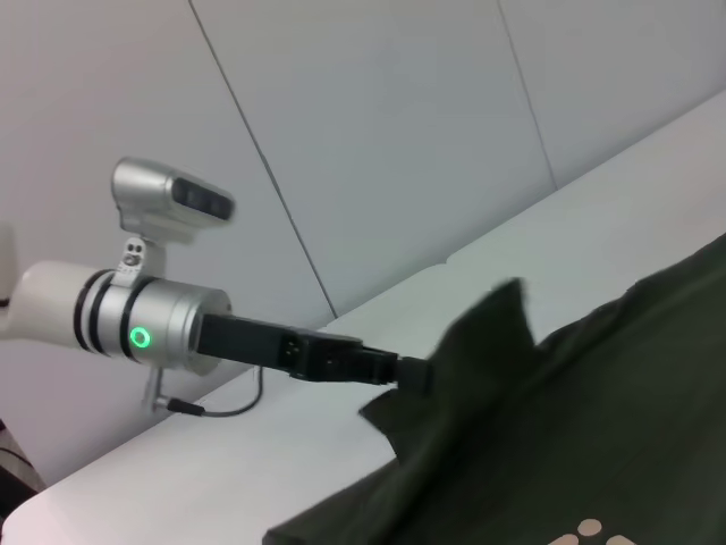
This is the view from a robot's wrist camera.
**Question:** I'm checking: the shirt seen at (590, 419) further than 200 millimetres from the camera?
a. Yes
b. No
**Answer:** a

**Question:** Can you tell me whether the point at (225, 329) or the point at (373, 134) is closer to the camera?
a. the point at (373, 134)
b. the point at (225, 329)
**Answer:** b

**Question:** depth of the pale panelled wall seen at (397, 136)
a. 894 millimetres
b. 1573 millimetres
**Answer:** a

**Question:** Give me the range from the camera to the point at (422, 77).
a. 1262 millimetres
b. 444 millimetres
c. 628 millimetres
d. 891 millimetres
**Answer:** d

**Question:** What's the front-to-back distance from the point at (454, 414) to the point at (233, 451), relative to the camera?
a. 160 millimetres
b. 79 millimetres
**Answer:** a

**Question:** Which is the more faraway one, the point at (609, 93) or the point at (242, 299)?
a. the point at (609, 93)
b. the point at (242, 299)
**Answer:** a

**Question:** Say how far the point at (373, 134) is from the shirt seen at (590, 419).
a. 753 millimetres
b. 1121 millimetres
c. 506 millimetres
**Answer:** c

